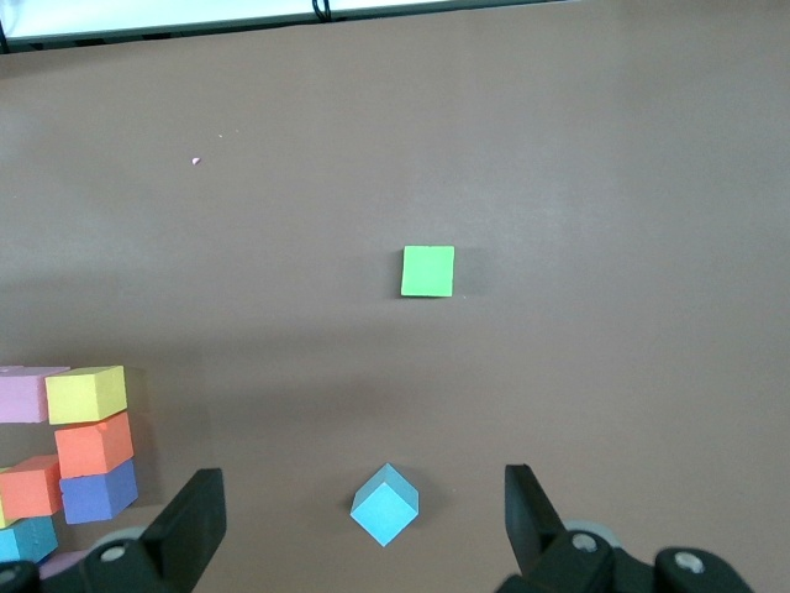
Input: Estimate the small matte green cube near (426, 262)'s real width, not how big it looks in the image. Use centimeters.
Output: 5.8 cm
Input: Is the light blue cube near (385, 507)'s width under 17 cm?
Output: yep
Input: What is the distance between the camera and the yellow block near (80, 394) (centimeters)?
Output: 57.8 cm
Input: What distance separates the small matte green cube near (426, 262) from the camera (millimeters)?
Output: 560 mm
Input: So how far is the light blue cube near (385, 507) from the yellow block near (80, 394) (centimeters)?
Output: 39.7 cm
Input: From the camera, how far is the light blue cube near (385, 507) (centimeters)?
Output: 58.1 cm
